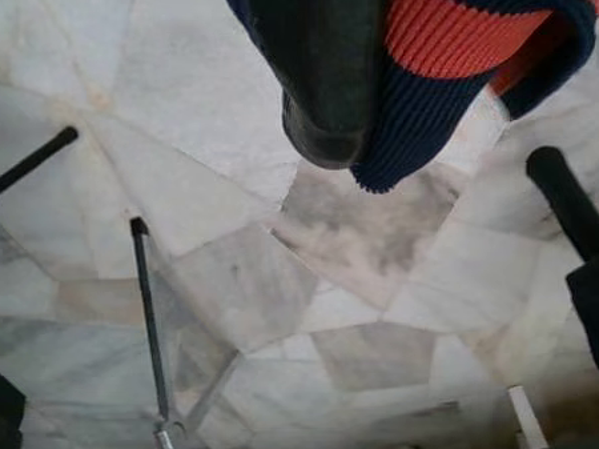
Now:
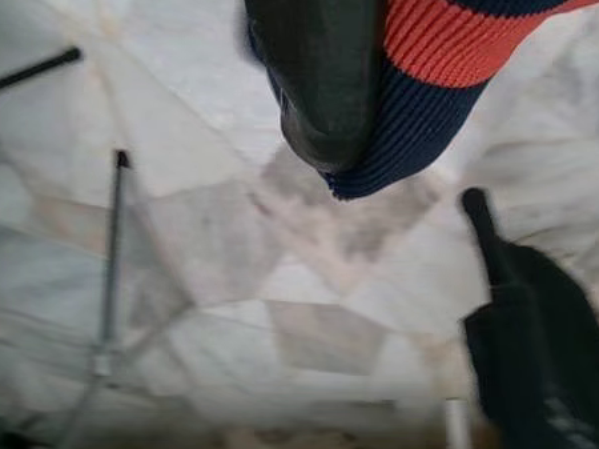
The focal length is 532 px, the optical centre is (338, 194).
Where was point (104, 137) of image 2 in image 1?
[116, 209]
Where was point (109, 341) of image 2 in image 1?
[168, 413]
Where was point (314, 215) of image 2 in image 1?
[341, 237]
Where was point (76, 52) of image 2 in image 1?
[73, 132]
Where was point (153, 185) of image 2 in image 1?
[175, 245]
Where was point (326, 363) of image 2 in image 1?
[381, 380]
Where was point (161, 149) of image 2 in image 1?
[176, 208]
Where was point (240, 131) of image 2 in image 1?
[251, 172]
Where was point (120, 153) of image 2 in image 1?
[135, 221]
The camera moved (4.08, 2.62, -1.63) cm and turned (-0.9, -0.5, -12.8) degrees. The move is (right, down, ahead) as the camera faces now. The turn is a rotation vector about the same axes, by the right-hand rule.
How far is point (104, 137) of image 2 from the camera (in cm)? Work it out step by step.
Same point in image 1: (116, 209)
Lens distortion: small
Corrected for the turn = (116, 209) rotated by (0.9, 0.5, 12.8) degrees = (124, 152)
Shift in x = 124 - 104 = 20 px
Pixels from centre = 124 - 338 = -214 px
Depth = (focal length * move right - pixels from centre * move ahead) / shift = (532 * 4.08 - (-214) * (-1.63)) / 20 = (2170.56 - 348.82) / 20 = 1821.74 / 20 = 91.1 cm
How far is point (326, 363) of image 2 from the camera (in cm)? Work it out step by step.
Same point in image 1: (381, 380)
Lens distortion: small
Corrected for the turn = (381, 380) rotated by (0.9, 0.5, 12.8) degrees = (344, 376)
Shift in x = 344 - 326 = 18 px
Pixels from centre = 344 - 338 = 6 px
Depth = (focal length * move right - pixels from centre * move ahead) / shift = (532 * 4.08 - 6 * (-1.63)) / 18 = (2170.56 - (-9.78)) / 18 = 2180.34 / 18 = 121.1 cm
